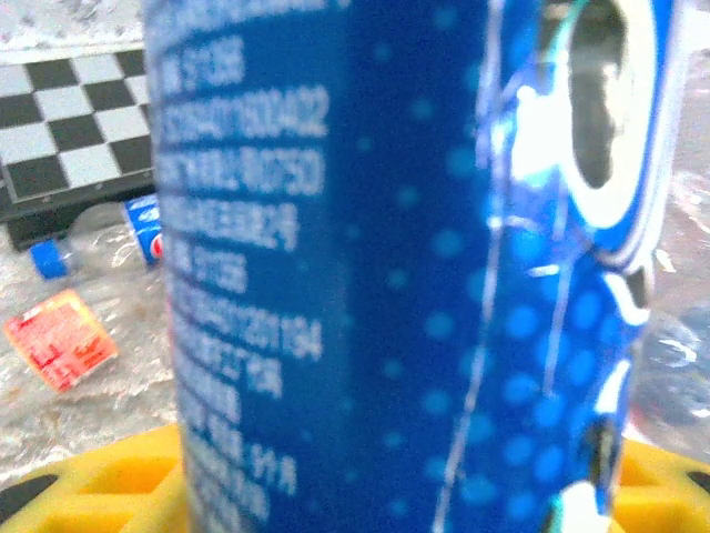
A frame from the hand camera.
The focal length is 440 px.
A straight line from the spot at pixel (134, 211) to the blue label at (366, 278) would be 35.3 cm long.
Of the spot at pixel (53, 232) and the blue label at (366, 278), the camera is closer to the blue label at (366, 278).
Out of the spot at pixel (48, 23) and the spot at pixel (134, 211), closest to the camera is the spot at pixel (134, 211).
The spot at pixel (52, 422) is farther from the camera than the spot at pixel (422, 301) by 26.8 cm.
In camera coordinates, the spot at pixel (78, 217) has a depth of 34.6 cm.
